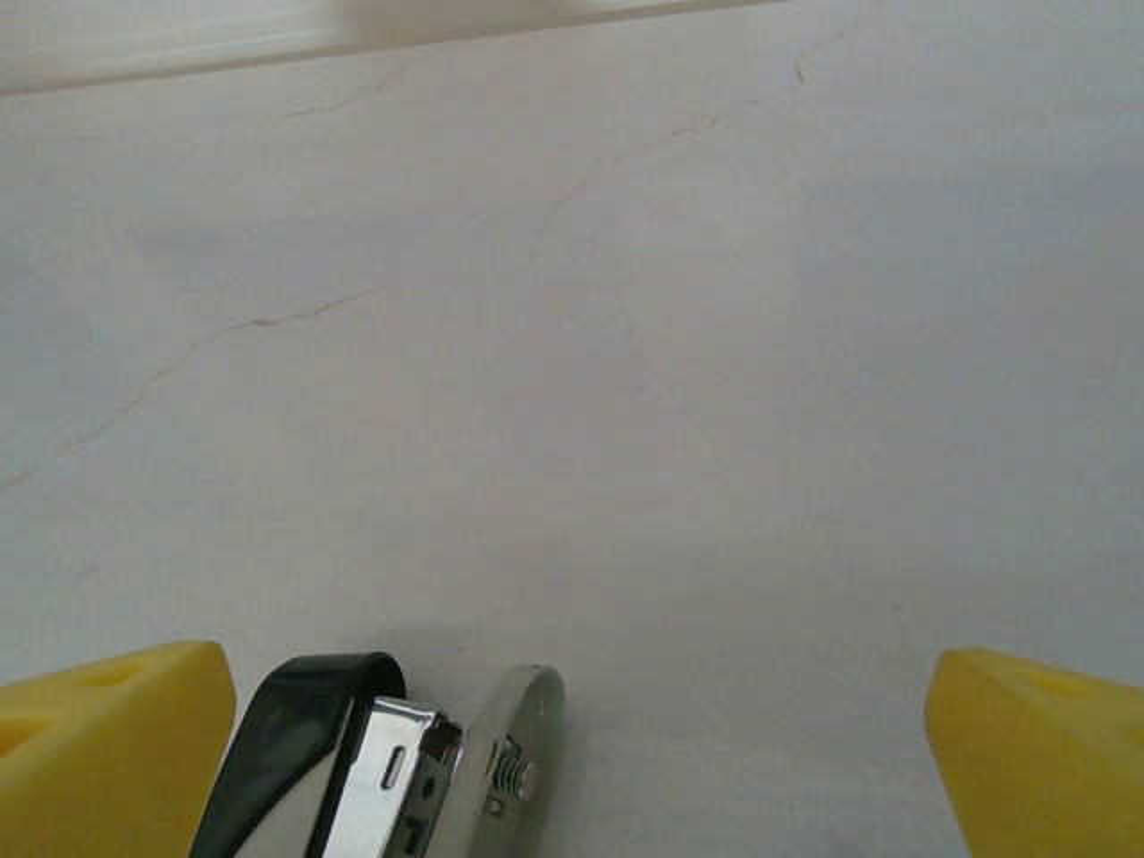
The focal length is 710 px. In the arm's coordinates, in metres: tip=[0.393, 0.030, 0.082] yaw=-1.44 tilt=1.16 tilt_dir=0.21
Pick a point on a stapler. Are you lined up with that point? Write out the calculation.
Stapler: at (340, 767)
Spot straight below the gripper: (631, 796)
Offset right in the image: about -0.054 m
Offset up in the image: about 0.001 m
Image right, in the arm's axes = (cos(yaw), sin(yaw)) = (cos(-1.44), sin(-1.44)) = (0.130, -0.991)
Image up, in the arm's axes = (-sin(yaw), cos(yaw)) = (0.991, 0.130)
Move = offset right * image right + offset up * image up = -0.054 * (0.130, -0.991) + 0.001 * (0.991, 0.130) = (-0.006, 0.054) m
Goal = tip + move = (0.393, 0.030) + (-0.006, 0.054) = (0.387, 0.084) m
Length of the move = sqrt((-0.006)^2 + 0.054^2) = 0.054 m
Lined up (within 0.02 m)? 0.054 >= 0.02, so no
